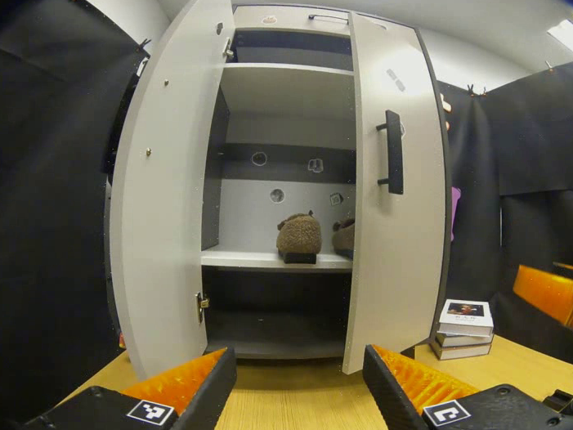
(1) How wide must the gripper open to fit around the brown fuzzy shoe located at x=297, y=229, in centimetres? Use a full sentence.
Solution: The width of the brown fuzzy shoe located at x=297, y=229 is 6.9 centimetres.
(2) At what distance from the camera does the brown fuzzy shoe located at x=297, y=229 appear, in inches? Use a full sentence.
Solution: The estimated depth of the brown fuzzy shoe located at x=297, y=229 from the camera is 15.9 inches.
